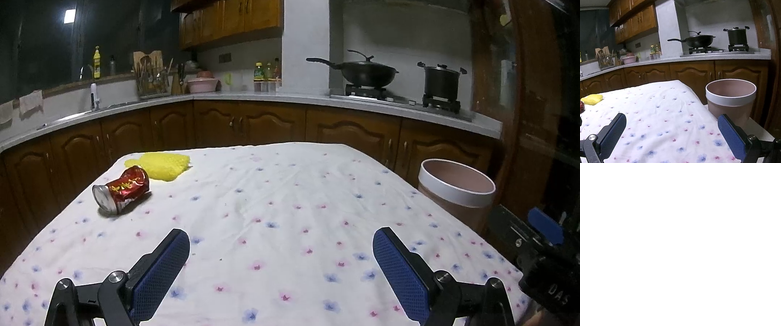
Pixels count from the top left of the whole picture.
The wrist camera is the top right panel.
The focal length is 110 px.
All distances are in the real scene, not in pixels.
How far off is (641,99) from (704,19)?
132.5 centimetres

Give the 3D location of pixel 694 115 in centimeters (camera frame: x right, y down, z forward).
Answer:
(3.7, 9.1, 28.2)

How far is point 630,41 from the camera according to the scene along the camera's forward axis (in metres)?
2.02

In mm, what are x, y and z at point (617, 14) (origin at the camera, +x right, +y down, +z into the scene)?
(-1155, -1280, 1541)

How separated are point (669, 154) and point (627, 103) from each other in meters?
0.31

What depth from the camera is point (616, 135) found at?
0.08m

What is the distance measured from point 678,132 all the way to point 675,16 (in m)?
1.35

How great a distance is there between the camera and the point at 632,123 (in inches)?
10.45

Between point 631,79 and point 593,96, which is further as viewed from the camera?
point 631,79

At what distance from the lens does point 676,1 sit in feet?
3.81

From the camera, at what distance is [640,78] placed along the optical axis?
54.45 inches

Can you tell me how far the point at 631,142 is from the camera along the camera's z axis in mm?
194

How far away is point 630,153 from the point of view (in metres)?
0.17

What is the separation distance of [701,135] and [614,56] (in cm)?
209.4

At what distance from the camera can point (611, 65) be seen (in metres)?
1.73

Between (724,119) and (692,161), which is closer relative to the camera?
(724,119)

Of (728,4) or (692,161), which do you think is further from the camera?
(728,4)
